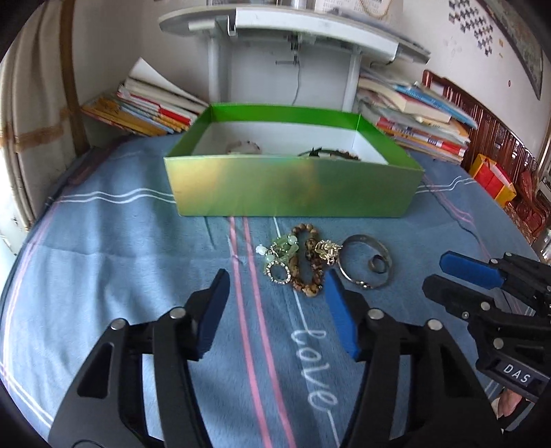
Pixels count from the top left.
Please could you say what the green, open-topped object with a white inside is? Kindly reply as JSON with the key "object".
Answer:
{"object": "box"}
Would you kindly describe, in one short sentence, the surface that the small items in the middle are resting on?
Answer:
They are resting on a dark blue cloth with pinkish stripes and some white lettering.
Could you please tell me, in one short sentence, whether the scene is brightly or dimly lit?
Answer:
The scene is brightly lit.
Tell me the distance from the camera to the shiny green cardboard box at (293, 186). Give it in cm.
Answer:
20.1
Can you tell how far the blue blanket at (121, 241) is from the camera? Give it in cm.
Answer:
18.3
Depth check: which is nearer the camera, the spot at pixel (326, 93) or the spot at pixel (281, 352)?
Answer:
spot at pixel (281, 352)
